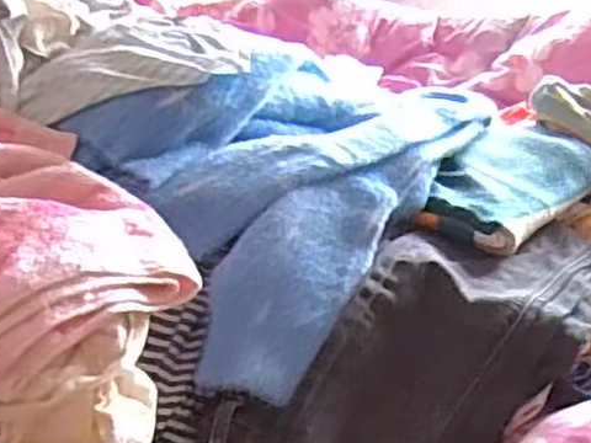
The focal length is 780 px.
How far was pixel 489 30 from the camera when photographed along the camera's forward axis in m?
1.370

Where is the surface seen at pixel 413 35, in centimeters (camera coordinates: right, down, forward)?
(21.9, -33.9, 141.2)

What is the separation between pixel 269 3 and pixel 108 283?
3.252 ft

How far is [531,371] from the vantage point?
605mm

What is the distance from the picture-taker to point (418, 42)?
1.402 meters

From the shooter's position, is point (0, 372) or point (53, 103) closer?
point (0, 372)

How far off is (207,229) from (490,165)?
1.054ft

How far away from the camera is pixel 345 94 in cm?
86.7

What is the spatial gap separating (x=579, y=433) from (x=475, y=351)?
0.332ft

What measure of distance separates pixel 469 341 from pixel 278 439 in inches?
6.54

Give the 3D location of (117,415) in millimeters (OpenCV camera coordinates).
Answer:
(-99, 114, 488)

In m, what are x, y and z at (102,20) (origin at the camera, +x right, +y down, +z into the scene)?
(-0.166, -0.183, 0.771)

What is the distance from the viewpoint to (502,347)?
23.58 inches

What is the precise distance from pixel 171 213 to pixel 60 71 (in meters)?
0.160

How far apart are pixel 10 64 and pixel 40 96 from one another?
0.112 ft

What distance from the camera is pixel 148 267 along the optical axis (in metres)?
0.553

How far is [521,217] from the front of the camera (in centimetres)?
70.2

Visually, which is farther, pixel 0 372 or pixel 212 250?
pixel 212 250

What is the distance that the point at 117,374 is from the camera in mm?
520

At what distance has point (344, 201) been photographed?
0.671m
